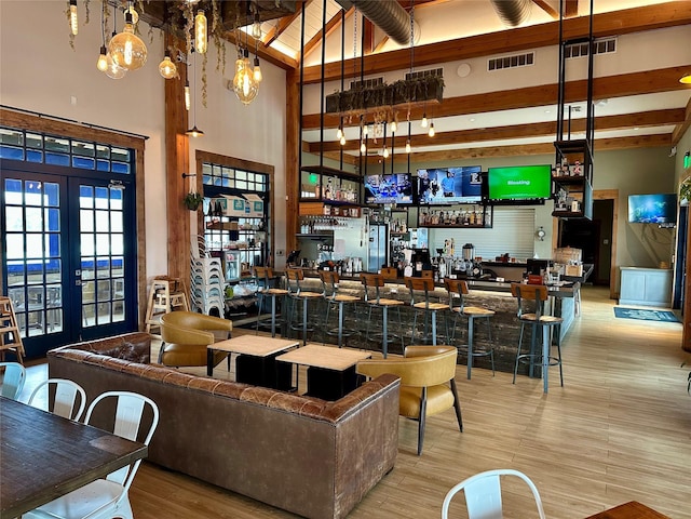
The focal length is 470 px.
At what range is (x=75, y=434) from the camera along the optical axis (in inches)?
81.9

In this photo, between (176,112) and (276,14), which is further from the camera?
(176,112)

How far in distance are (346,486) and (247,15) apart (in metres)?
3.52

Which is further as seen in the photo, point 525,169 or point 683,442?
point 525,169

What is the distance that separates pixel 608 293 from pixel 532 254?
105 inches

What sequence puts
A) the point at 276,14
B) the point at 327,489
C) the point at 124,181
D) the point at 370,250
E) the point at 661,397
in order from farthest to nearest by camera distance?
the point at 370,250
the point at 124,181
the point at 661,397
the point at 276,14
the point at 327,489

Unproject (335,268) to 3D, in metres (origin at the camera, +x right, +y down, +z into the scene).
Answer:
(-0.18, 0.16, 7.97)

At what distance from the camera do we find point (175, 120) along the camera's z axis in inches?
296

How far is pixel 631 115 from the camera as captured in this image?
905cm

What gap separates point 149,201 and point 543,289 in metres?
5.82

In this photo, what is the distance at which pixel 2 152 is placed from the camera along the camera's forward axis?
5.65 meters

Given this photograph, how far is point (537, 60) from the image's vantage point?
743 centimetres

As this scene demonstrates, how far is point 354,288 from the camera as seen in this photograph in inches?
275

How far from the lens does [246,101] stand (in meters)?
3.86

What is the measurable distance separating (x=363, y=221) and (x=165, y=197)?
13.2ft

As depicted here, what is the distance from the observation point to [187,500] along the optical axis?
2.86 metres

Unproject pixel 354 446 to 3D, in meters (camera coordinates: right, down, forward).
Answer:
(0.05, 1.05, 2.63)

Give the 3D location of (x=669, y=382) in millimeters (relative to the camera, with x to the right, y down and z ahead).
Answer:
(3727, 1408, 5355)

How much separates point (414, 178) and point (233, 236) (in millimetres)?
3611

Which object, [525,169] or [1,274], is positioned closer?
[1,274]

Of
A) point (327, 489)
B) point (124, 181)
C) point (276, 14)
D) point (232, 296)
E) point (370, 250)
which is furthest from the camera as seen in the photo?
point (370, 250)

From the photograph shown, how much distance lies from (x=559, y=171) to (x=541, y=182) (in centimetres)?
158

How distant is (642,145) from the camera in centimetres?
1123
